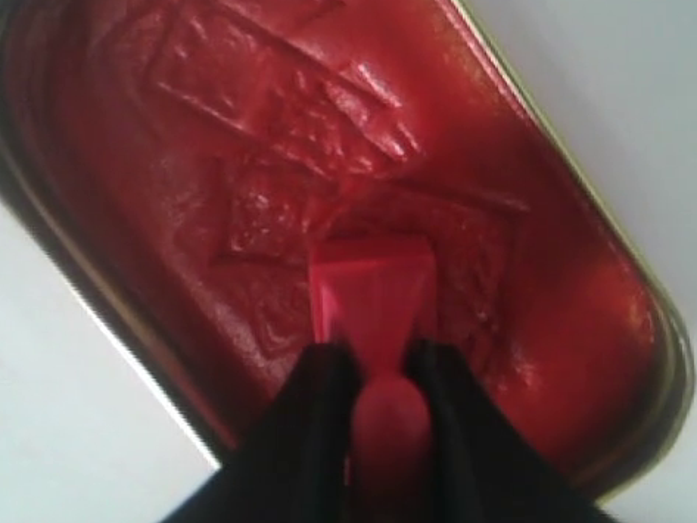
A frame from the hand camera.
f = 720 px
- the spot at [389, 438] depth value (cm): 9.7
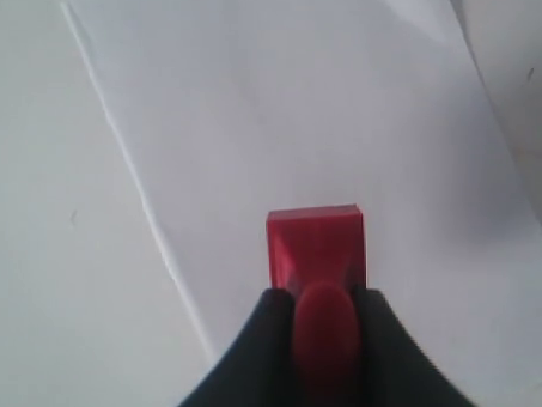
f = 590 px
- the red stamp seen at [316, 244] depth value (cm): 11.6
